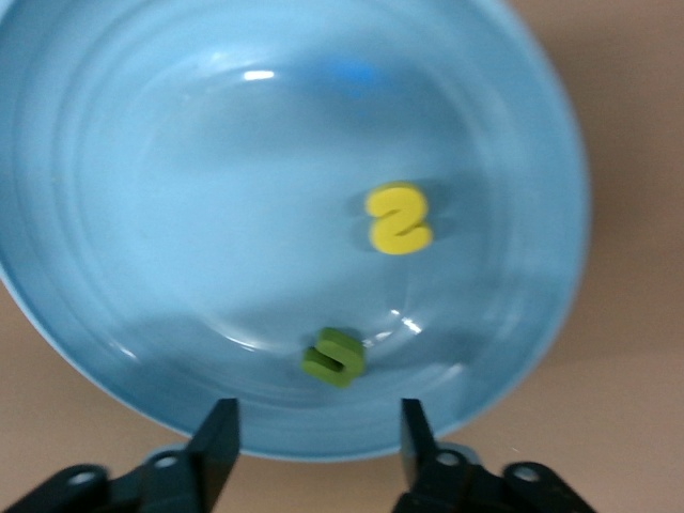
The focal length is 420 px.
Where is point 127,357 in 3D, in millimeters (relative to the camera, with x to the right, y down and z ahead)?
(-92, 41, 174)

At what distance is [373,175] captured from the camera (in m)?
0.14

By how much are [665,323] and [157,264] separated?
20.5cm

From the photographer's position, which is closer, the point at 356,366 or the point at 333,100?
the point at 333,100

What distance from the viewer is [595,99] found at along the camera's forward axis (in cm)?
12.8

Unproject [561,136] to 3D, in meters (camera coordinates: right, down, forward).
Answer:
(0.058, -0.034, 0.110)

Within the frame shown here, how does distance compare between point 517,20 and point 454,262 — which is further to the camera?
point 454,262

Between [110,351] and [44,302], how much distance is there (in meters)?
0.03

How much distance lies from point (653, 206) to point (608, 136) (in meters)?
0.03

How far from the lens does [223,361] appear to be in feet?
0.60

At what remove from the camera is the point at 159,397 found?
18.0 cm

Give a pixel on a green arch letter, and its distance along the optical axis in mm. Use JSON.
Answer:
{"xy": [333, 358], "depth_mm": 174}

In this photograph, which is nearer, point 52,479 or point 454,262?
point 52,479

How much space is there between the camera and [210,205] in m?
0.15

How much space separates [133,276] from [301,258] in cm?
6.9

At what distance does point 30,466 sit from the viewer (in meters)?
0.25

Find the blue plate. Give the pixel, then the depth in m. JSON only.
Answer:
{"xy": [128, 214], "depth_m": 0.152}

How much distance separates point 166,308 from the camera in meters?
0.17

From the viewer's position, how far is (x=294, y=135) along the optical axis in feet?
0.44
